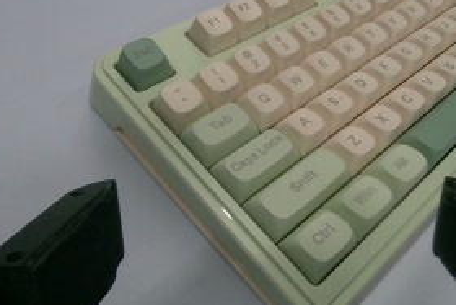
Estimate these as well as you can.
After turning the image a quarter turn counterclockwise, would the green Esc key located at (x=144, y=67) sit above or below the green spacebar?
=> Below
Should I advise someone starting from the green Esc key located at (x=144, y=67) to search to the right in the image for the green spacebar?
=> Yes
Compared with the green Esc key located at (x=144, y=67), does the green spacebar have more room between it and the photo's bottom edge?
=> No
